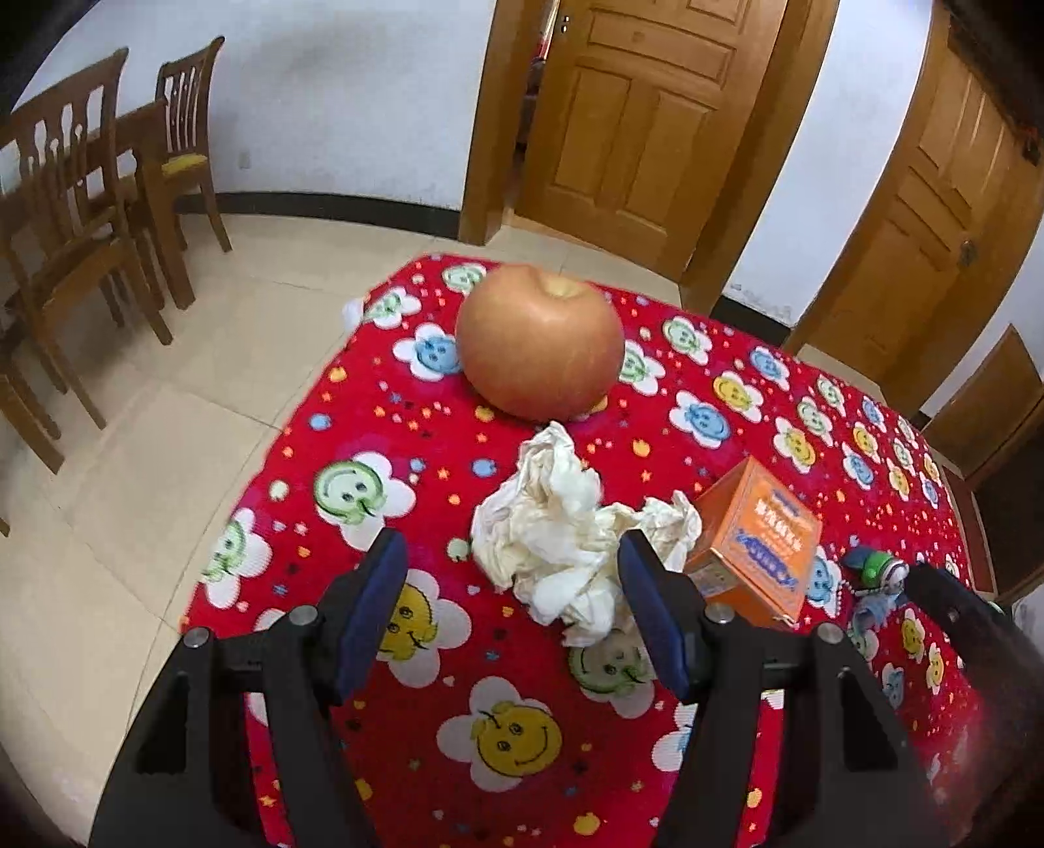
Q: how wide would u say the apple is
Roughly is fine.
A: 0.07 metres.
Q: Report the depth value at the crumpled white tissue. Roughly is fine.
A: 0.11 metres.
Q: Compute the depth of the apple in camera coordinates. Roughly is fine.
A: 0.15 metres.
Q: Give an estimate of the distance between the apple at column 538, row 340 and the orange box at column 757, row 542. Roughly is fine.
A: 0.10 metres.
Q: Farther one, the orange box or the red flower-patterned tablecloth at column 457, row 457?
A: The red flower-patterned tablecloth.
